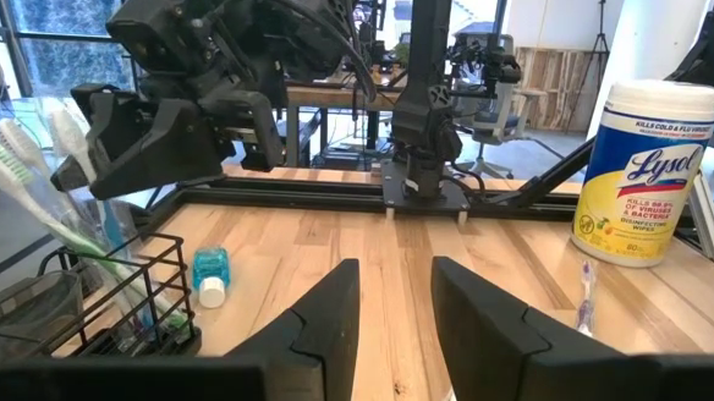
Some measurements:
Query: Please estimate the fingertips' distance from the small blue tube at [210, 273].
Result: roughly 342 mm
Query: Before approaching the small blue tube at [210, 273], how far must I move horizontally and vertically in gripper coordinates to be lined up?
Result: 167 mm to the left and 153 mm down
